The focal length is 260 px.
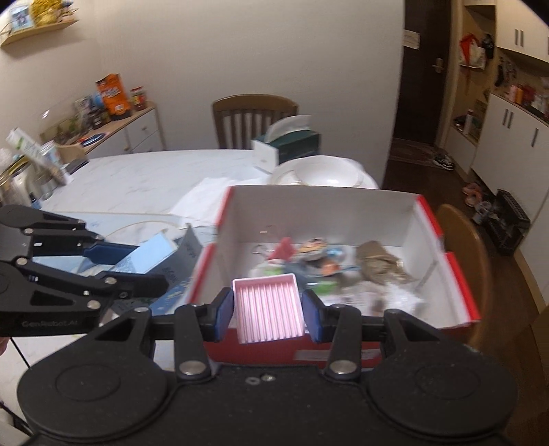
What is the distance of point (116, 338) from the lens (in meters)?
0.072

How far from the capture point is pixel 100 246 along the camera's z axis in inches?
6.56

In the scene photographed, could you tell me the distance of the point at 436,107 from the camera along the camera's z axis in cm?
220.6

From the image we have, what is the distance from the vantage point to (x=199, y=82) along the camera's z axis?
1.116 m

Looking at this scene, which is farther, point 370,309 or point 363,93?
point 363,93

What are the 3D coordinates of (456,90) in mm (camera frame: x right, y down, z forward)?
(2038, -1574, 1891)

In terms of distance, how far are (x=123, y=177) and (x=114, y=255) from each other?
1.854 feet

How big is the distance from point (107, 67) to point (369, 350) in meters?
1.726

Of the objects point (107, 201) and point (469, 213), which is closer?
point (107, 201)

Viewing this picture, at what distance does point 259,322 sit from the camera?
0.144 m

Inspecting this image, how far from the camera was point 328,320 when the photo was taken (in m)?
0.098

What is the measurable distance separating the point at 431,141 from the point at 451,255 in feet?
10.165

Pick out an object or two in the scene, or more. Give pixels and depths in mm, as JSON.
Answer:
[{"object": "red box", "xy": [460, 274], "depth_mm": 217}, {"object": "ribbed pink tray", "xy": [268, 310], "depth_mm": 148}]

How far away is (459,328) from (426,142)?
10.372 ft

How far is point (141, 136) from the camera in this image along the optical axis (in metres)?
1.149

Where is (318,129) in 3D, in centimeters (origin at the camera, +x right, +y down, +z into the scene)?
(25.3, -54.2, 122.5)

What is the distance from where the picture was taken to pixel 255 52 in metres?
0.985

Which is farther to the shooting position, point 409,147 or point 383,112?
point 409,147
